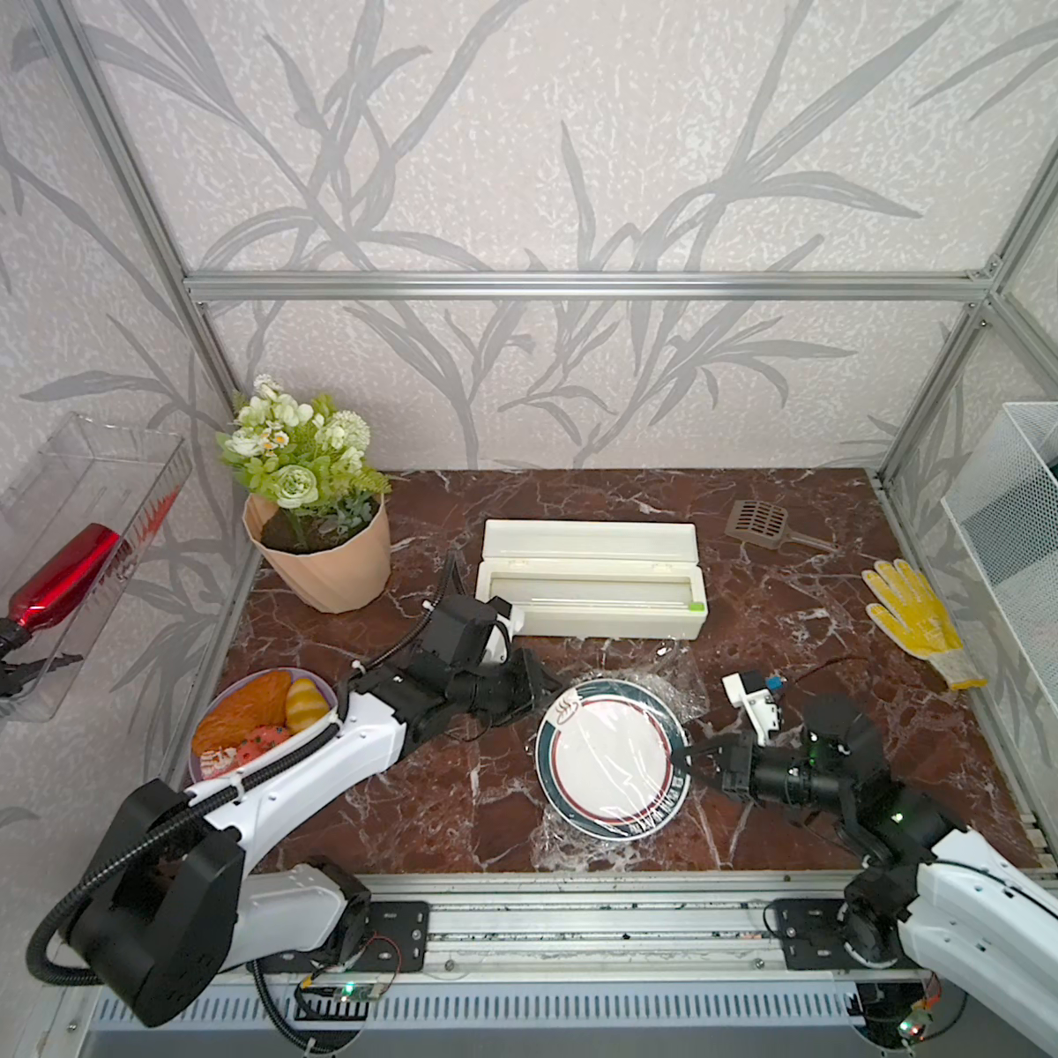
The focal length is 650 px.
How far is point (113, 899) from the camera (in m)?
0.422
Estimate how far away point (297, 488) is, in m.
0.831
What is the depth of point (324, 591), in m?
0.959
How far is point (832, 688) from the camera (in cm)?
95.8
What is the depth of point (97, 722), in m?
0.813
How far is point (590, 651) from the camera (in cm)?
99.2
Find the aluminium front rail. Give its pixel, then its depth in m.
(552, 926), 0.763 m
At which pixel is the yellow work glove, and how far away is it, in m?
(915, 619), 1.024 m
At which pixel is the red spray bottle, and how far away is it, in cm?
(80, 565), 65.5 cm
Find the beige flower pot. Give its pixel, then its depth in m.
(350, 575), 0.917 m
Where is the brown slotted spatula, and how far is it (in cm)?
(764, 525), 112.2 cm
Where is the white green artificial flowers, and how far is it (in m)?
(301, 461), 0.856 m
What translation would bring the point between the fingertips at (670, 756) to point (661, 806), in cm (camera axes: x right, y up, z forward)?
-1.6, -4.5, -3.1
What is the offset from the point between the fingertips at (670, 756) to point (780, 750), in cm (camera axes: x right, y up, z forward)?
10.7, 2.7, -6.2
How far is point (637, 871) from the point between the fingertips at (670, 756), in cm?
16.5
